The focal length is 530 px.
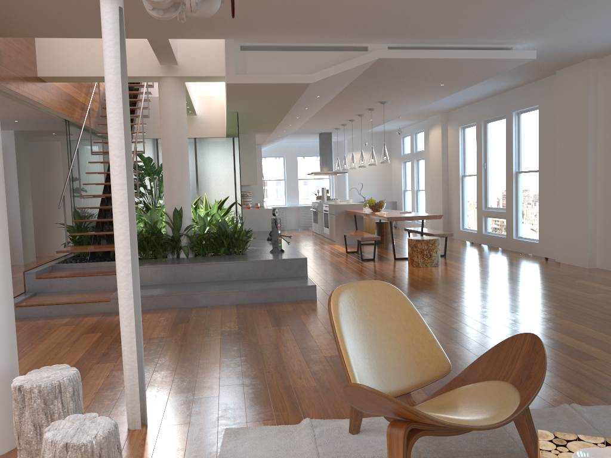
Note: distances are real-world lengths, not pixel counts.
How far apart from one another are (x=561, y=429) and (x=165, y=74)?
559 cm

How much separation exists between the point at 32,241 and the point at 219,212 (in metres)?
4.06

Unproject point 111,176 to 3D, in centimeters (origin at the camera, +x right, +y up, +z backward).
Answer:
(-93, 25, -254)

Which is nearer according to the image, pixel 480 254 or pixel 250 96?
pixel 250 96

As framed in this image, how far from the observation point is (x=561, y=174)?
745cm

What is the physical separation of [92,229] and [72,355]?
4258 mm

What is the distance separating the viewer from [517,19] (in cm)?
502

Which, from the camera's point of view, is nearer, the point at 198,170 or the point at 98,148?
the point at 98,148

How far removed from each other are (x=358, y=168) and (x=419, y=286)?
945cm

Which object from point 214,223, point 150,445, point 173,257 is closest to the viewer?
point 150,445

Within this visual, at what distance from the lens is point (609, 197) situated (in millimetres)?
6704

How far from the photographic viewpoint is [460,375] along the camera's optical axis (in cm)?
230

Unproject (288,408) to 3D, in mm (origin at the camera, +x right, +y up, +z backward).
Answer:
(-91, -959, -2831)

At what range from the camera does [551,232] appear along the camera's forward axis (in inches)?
312

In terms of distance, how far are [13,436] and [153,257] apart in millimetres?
4438

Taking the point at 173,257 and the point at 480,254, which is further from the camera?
the point at 480,254

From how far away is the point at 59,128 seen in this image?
912 centimetres

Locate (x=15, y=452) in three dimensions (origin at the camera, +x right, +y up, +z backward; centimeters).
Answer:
(-133, -103, -243)

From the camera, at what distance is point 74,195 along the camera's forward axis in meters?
7.85

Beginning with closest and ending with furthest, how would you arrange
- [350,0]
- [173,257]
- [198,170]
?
[350,0] → [173,257] → [198,170]

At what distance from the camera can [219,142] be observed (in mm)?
10805

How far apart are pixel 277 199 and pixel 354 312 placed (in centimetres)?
1340

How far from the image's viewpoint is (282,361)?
3.61 meters
